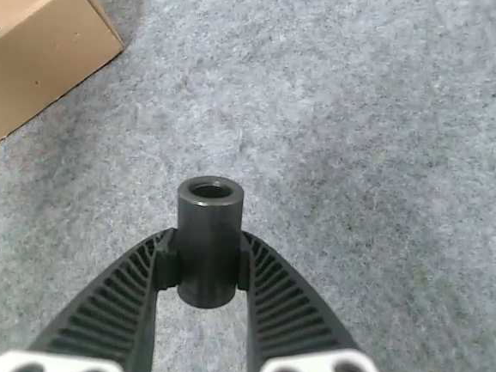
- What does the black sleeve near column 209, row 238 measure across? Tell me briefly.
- I'd estimate 0.8 inches.
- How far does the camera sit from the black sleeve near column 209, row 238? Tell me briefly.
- Approximately 4.6 inches.
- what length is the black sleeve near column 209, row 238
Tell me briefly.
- close to 1.7 inches
